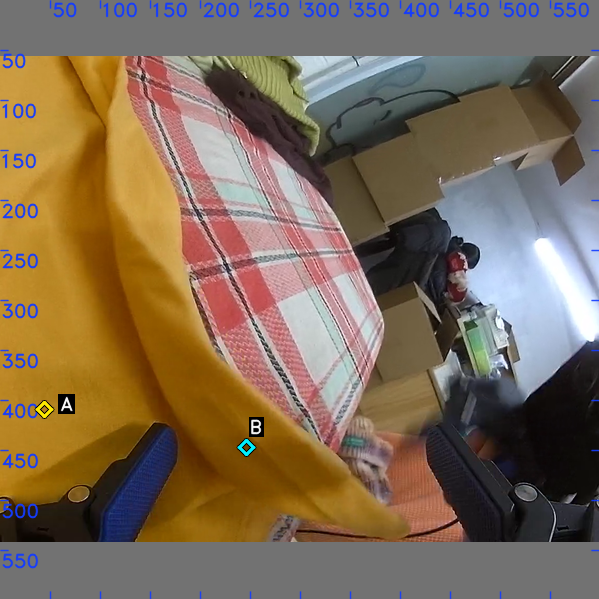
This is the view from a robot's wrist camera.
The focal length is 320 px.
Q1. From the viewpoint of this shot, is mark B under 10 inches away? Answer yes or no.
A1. yes

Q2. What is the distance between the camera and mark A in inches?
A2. 3.1 inches.

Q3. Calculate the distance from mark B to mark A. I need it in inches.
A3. About 3.1 inches, straight-line.

